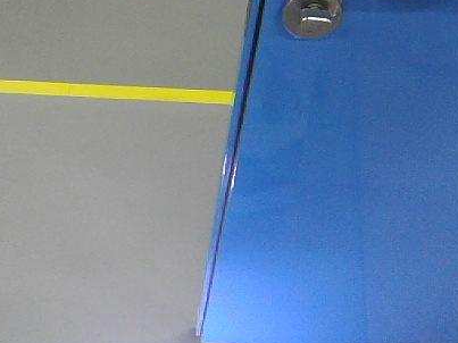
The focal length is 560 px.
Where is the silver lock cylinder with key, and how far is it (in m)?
(321, 9), 0.505 m
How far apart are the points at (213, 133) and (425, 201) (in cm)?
93.0
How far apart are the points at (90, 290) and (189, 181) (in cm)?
40.1
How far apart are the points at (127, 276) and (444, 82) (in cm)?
95.8
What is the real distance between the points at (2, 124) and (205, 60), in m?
0.67
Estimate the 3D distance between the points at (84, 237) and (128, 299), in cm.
20.1
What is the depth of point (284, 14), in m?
0.53
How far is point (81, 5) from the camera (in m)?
2.02
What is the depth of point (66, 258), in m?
1.40
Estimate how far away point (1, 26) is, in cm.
195.8
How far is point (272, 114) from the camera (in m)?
0.64
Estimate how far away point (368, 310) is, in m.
1.00
